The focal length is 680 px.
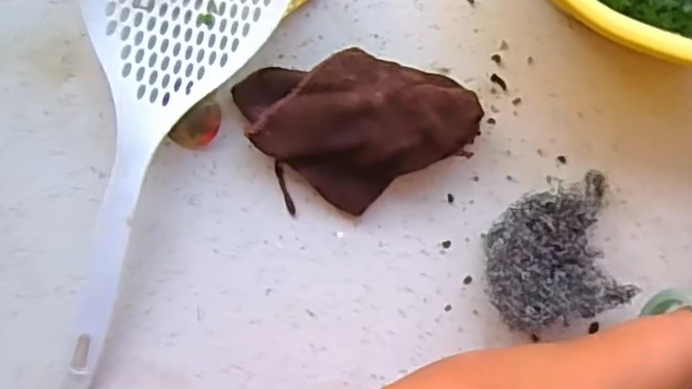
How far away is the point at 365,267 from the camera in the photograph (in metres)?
0.452

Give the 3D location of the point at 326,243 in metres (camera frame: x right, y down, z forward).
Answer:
(-0.013, 0.032, 0.451)

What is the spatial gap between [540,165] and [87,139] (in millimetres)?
305

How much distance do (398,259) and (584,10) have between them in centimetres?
19.2

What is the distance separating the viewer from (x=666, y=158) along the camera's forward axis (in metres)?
0.485

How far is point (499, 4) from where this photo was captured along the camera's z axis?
470mm

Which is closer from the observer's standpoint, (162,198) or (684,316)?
(684,316)

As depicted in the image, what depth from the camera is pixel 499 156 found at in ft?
1.531

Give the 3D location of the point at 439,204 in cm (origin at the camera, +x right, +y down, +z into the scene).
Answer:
(6.3, 0.7, 45.9)

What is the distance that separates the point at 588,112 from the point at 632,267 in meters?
0.116

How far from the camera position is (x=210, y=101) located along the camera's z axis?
435mm

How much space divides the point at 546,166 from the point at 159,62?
0.268m

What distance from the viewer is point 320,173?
434mm

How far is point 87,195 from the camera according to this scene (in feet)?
1.440

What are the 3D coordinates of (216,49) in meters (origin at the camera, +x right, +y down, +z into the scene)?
(-0.083, -0.092, 0.434)

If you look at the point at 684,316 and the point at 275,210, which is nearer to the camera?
the point at 684,316

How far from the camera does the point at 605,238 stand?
1.564 ft

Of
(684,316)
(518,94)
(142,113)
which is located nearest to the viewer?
(684,316)

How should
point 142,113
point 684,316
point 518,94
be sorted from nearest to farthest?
point 684,316
point 142,113
point 518,94

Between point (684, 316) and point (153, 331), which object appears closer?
point (684, 316)

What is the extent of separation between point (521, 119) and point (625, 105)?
79mm

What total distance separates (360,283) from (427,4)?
0.195 metres

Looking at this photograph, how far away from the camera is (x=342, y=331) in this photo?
0.446 meters
